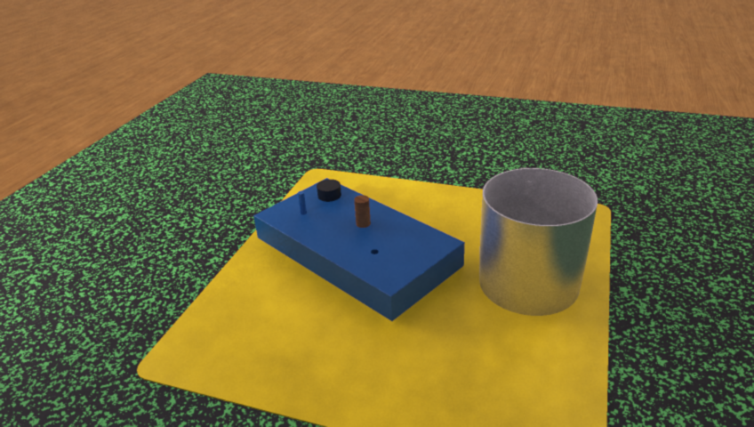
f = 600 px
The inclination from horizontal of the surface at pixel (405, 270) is 0 degrees.
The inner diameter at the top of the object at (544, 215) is 0.072 metres.
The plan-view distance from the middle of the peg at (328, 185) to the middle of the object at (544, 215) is 0.180 metres.
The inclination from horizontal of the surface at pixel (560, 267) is 89 degrees.
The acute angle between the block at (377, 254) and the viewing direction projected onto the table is 44 degrees.
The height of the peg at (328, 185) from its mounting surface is 0.010 metres.
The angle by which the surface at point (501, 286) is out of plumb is 2 degrees.
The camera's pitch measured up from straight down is 57 degrees.
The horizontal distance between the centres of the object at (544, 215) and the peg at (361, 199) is 0.132 metres.
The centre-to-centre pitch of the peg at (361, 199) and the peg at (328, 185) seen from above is 0.054 metres.
